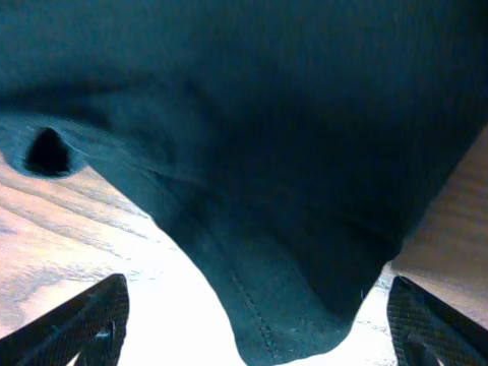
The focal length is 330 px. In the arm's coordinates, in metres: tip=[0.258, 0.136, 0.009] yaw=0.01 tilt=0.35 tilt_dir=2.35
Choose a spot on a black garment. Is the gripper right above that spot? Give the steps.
Black garment: at (278, 117)
Going straight down, the gripper lands at: (267, 281)
Gap right in the image ≈ 0.002 m
Gap up in the image ≈ 0.053 m
Image right, in the arm's axes = (cos(yaw), sin(yaw)) = (cos(0.01), sin(0.01)) = (1.000, 0.010)
Image up, in the arm's axes = (-sin(yaw), cos(yaw)) = (-0.010, 1.000)
Move = gap right * image right + gap up * image up = 0.002 * (1.000, 0.010) + 0.053 * (-0.010, 1.000) = (0.001, 0.053) m
Target = tip + move = (0.258, 0.136) + (0.001, 0.053) = (0.259, 0.189) m
Distance to move = sqrt(0.001^2 + 0.053^2) = 0.053 m
Lined up (within 0.02 m)? 0.053 >= 0.02, so no
